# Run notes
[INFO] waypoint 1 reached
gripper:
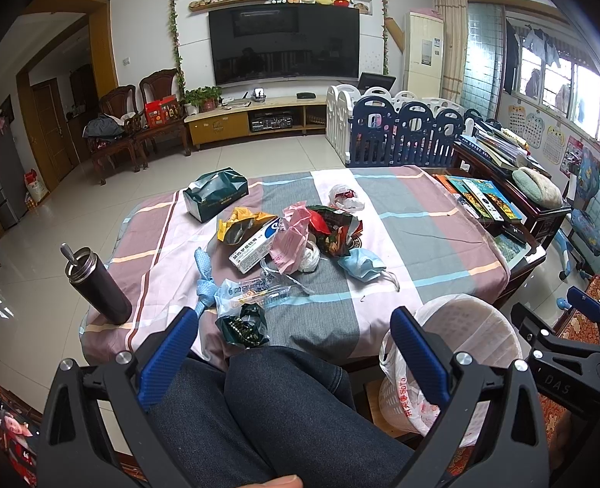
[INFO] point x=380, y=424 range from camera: 0.423 meters
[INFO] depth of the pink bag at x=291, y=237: 0.395 meters
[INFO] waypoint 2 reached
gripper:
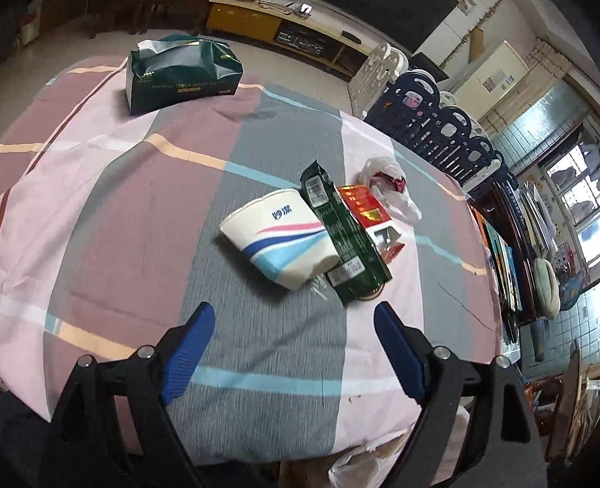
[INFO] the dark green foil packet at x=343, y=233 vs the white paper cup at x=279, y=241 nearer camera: the white paper cup
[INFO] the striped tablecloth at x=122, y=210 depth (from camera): 0.168 meters
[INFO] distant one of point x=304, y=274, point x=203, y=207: point x=203, y=207
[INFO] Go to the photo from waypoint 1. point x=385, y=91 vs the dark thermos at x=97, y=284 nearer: the dark thermos at x=97, y=284
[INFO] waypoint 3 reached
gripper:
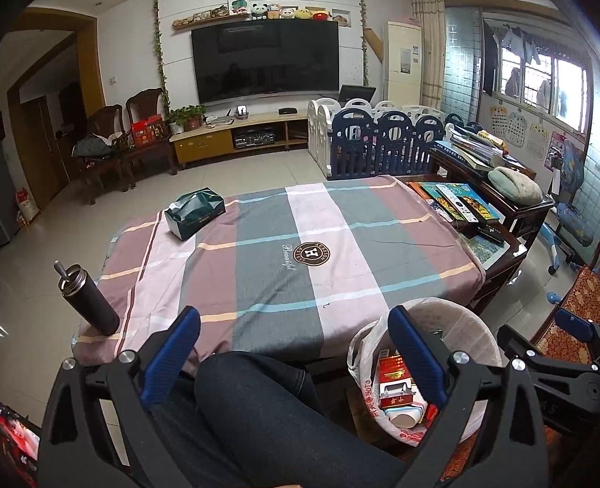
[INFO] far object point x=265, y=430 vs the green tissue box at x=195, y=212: the green tissue box at x=195, y=212
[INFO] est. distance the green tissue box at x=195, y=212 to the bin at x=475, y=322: 0.704 meters
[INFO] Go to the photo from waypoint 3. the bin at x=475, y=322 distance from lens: 0.347 meters
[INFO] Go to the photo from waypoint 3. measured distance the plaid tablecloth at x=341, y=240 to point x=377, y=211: 0.178 meters
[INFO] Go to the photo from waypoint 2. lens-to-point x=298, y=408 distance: 0.165 meters
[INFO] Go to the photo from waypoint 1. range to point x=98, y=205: 1.679 meters
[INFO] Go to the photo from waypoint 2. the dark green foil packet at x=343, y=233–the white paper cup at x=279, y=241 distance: 0.064 meters
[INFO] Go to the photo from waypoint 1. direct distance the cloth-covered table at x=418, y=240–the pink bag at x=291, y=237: 0.302 meters
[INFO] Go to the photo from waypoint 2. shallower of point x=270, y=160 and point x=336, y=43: point x=270, y=160
